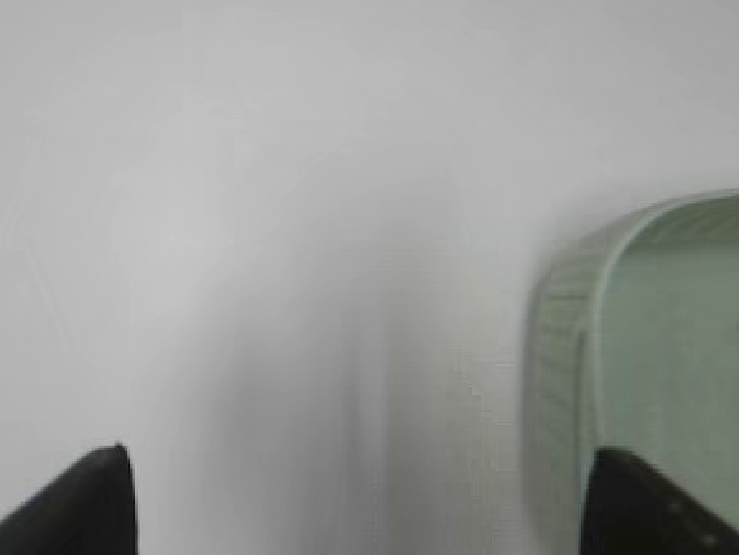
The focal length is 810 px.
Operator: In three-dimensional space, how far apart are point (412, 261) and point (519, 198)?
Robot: It's about 4.6 cm.
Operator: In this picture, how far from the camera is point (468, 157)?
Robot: Roughly 30.5 cm from the viewpoint.
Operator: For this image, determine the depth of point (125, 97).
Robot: Point (125, 97) sits about 29.9 cm away.
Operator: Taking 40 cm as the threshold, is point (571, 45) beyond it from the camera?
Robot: No
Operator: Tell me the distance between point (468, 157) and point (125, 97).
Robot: They're about 12.9 cm apart.
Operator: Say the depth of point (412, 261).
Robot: About 30.4 cm from the camera.
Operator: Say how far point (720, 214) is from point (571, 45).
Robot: It comes to 8.2 cm.
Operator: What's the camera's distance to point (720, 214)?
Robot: Estimated at 29.2 cm.
